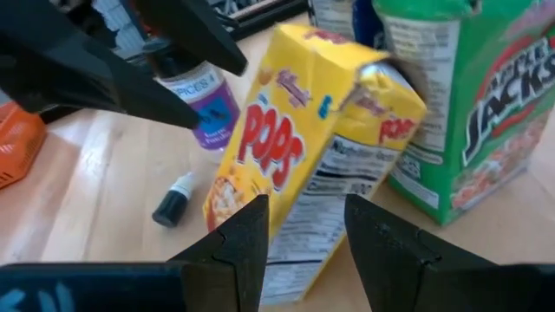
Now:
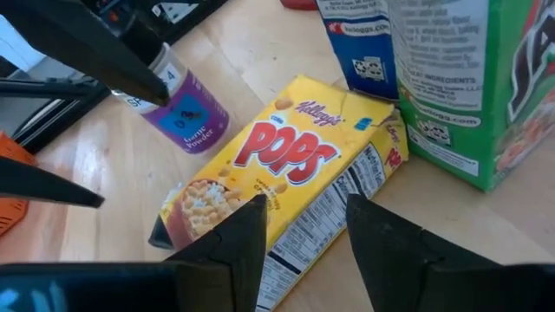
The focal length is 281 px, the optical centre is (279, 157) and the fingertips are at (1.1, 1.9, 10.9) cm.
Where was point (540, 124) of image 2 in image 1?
[487, 177]
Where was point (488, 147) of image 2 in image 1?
[446, 183]
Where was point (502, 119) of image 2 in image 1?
[457, 161]
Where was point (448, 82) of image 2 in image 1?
[422, 126]
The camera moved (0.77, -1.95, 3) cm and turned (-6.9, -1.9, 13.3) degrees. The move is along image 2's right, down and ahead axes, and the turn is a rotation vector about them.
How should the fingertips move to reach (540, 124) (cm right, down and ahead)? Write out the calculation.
Match in image 1: (487, 177)
Lens distortion: small
With the camera's turn undone = (487, 177) rotated by (6.9, 1.9, -13.3) degrees = (499, 92)
Disparity in x = 499 - 540 = -41 px
Pixels from centre = 499 - 279 = 220 px
Depth = (focal length × move right - pixels from centre × move ahead) / disparity = (281 × 0.77 - 220 × 3) / (-41) = (216.37 - 660) / (-41) = -443.63 / (-41) = 10.8 cm
Right of the camera ≈ 10.2 cm
Down from the camera ≈ -1.3 cm
Offset = (right, down, depth) - fingertips = (10.2, -1.3, 10.8) - (1.1, 1.9, 10.9) = (9.1, -3.2, -0.1) cm
Would closing now pinch that exact spot? no
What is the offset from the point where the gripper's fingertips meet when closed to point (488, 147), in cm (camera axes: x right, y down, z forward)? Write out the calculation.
Match in image 1: (446, 183)
Lens distortion: small
With the camera's turn undone = (446, 183) rotated by (6.9, 1.9, -13.3) degrees = (457, 108)
Disparity in y = 108 - 147 = -39 px
Pixels from centre = 108 - 157 = -49 px
Depth = (focal length × move down - pixels from centre × move ahead) / disparity = (281 × (-1.95) - (-49) × 3) / (-39) = (-547.95 - (-147)) / (-39) = -400.95 / (-39) = 10.3 cm
Right of the camera = (x - centre x) × depth / focal length = (488 - 279) × 10.3 / 281 = 7.7 cm
Down from the camera = (y - centre y) × depth / focal length = (147 - 157) × 10.3 / 281 = -0.4 cm
Offset = (right, down, depth) - fingertips = (7.7, -0.4, 10.3) - (1.1, 1.9, 10.9) = (6.6, -2.3, -0.6) cm
Would closing now pinch that exact spot? no
